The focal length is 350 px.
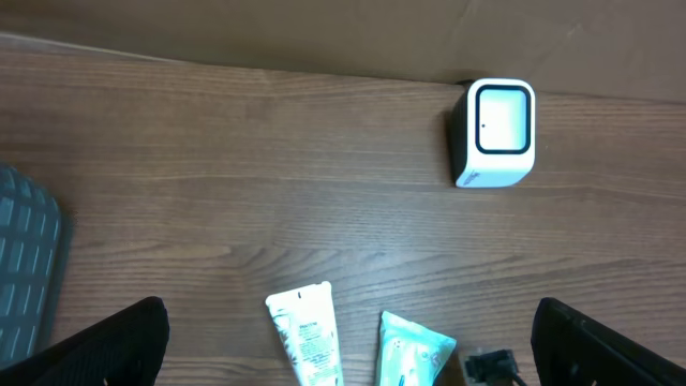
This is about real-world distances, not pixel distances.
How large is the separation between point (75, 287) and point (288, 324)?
244 mm

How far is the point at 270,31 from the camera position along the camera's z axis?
444 millimetres

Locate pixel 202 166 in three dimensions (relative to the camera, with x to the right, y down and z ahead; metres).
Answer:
(-0.181, -0.035, 0.444)

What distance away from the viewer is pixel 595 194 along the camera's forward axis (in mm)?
503

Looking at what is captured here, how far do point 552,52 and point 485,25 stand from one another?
0.115 meters

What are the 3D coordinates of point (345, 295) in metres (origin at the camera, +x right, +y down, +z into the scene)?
(0.002, 0.122, 0.418)

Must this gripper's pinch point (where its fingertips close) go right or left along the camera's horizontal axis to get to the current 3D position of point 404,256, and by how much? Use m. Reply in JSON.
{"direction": "right", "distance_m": 0.078}

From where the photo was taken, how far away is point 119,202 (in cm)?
41.8

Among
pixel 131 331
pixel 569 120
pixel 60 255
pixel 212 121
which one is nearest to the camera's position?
pixel 131 331

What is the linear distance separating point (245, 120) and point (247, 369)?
30.7 cm

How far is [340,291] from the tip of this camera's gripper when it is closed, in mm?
335

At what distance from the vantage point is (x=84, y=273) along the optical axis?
39.0 centimetres

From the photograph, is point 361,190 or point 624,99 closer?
point 361,190

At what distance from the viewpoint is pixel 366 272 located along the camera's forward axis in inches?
16.90

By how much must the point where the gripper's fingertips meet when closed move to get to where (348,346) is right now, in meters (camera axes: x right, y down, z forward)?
(0.007, 0.143, 0.307)

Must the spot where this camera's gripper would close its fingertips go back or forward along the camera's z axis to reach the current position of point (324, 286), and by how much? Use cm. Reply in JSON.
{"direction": "forward", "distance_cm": 31.1}

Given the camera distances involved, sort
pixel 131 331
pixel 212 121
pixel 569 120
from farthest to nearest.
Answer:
1. pixel 569 120
2. pixel 212 121
3. pixel 131 331

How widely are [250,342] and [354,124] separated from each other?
0.306m

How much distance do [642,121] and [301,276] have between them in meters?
0.588

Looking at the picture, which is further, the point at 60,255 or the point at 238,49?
the point at 238,49

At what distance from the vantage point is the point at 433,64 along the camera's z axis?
49.0cm

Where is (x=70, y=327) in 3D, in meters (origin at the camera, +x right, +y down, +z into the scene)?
(-0.296, 0.144, 0.373)

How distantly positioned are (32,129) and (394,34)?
1.543 ft

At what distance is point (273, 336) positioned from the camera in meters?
0.395

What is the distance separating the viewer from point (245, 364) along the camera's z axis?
38.4 centimetres

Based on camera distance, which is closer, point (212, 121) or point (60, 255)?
point (60, 255)

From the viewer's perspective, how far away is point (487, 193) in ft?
1.580
